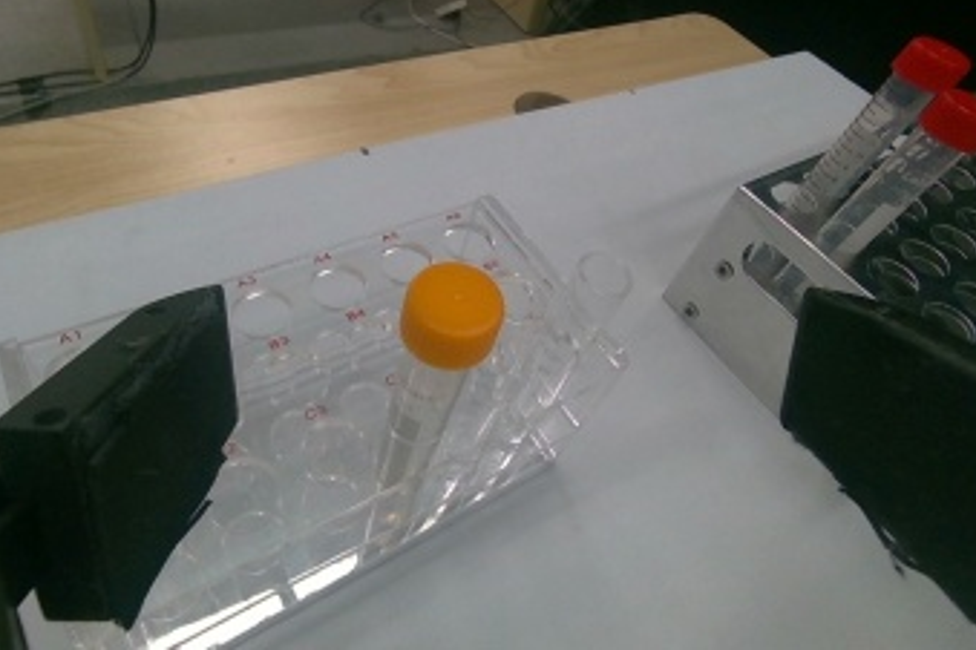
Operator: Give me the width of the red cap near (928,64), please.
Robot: 2.0 cm
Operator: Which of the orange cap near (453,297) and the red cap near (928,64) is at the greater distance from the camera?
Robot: The red cap
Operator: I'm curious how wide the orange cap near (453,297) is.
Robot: 2.0 cm
